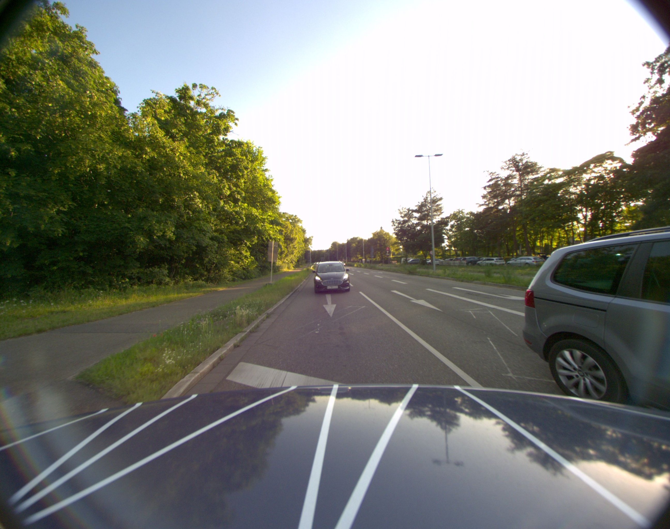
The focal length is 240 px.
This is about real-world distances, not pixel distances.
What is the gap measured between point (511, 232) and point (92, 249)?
212 ft

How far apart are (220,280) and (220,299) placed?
22.5 feet

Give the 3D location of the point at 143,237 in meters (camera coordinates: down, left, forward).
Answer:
(-1.31, 8.64, 10.53)

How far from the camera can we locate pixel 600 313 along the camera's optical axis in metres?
2.17

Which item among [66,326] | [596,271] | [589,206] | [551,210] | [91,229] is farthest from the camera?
[551,210]

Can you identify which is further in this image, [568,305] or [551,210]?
[551,210]

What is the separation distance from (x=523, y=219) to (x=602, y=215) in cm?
981

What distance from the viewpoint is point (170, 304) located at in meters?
9.56

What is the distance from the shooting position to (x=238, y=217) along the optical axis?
59.7 ft

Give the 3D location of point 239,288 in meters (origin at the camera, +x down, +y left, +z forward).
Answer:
(1.42, 6.32, 15.37)

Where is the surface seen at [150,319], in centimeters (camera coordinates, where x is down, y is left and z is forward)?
(163, 585, 739)

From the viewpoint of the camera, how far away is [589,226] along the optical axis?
105ft

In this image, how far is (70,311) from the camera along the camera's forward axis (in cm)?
811

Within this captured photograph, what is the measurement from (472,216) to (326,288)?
2341 inches

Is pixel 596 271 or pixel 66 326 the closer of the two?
pixel 596 271

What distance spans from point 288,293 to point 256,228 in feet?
31.8

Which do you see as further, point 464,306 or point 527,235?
point 527,235

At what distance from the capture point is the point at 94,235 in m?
9.73

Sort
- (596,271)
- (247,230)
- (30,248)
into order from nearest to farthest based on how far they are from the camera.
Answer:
(596,271), (30,248), (247,230)

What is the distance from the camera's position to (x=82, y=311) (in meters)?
7.93

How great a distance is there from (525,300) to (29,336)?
9819 millimetres

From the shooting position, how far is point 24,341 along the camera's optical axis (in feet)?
17.1

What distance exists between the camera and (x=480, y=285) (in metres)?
12.6
